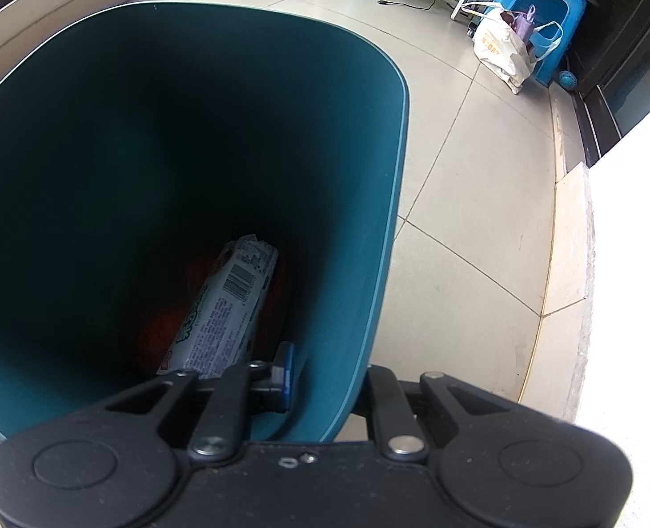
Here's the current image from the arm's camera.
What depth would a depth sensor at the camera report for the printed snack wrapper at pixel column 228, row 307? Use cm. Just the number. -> 27.8
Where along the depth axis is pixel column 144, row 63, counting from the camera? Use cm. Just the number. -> 17.4
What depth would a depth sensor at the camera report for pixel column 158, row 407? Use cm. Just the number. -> 6.4
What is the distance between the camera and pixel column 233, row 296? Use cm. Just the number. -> 28.7
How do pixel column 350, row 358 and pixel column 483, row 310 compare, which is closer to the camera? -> pixel column 350, row 358
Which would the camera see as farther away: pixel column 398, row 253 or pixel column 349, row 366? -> pixel column 398, row 253
